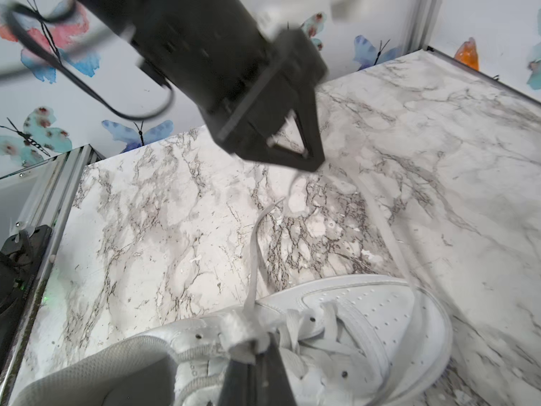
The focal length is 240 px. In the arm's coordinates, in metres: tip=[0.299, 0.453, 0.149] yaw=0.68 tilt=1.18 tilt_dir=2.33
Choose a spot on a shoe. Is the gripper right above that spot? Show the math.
Shoe: pixel (362, 329)
Spot straight below the gripper: (279, 393)
Error right in the picture ≈ 0.062 m
Error up in the picture ≈ 0.026 m
Picture right, in the arm's axes = (cos(yaw), sin(yaw)) = (cos(0.68), sin(0.68)) = (0.778, 0.629)
Picture up, in the arm's axes = (-sin(yaw), cos(yaw)) = (-0.629, 0.778)
Move = error right × picture right + error up × picture up = 0.062 × (0.778, 0.629) + 0.026 × (-0.629, 0.778) = (0.032, 0.059) m
New position = tip + move = (0.299, 0.453) + (0.032, 0.059) = (0.331, 0.512) m
Distance to move = √(0.032² + 0.059²) = 0.067 m
Lined up (within 0.02 m)? 0.067 ≥ 0.02, so no
